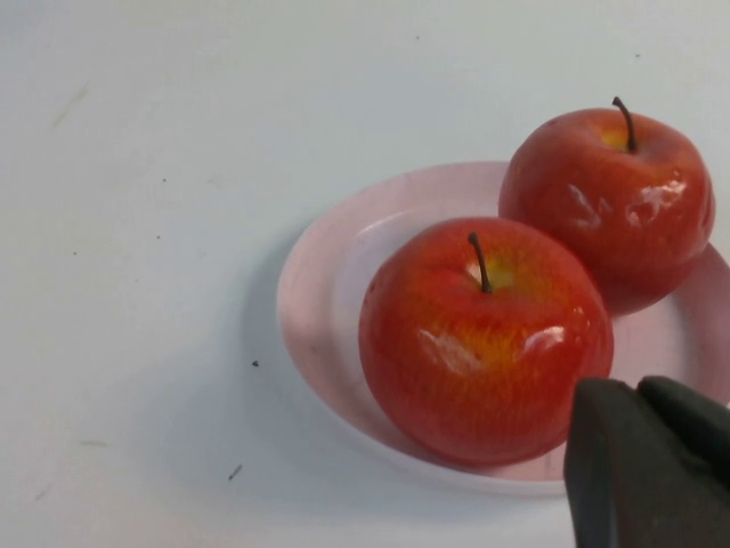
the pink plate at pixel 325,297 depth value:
30cm
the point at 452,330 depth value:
19cm
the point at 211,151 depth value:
41cm
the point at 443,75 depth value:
46cm
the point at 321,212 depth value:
35cm
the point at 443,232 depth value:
21cm
